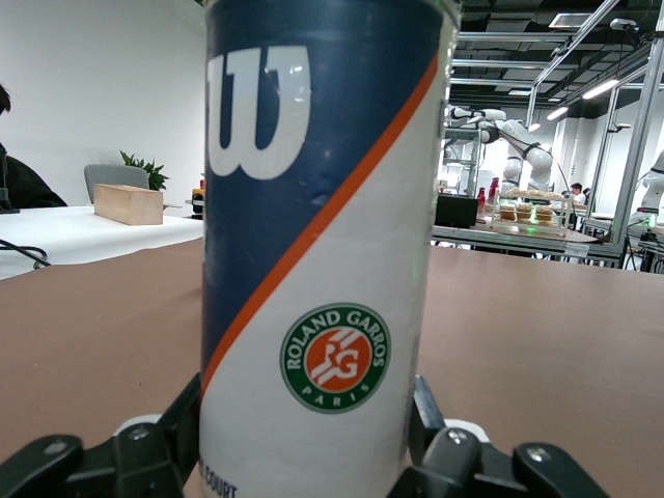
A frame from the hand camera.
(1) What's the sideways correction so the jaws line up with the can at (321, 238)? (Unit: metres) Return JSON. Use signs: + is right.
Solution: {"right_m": 0.007}
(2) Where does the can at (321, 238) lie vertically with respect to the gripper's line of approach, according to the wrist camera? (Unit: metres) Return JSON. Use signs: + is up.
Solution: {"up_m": 0.072}
